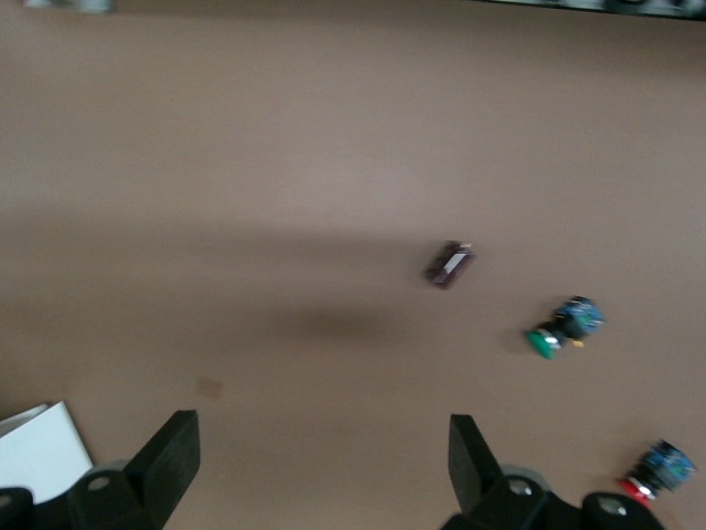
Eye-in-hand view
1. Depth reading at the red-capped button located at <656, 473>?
50.3 centimetres
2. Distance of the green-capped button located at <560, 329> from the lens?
47.8 centimetres
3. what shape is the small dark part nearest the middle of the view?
It's a small rectangular block.
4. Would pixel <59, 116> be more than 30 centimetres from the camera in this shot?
yep
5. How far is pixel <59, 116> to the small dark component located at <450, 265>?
46.3 centimetres
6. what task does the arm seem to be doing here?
Probably picking up or sorting small electronic parts
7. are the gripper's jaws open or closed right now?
The jaws are open, with a wide gap between them.
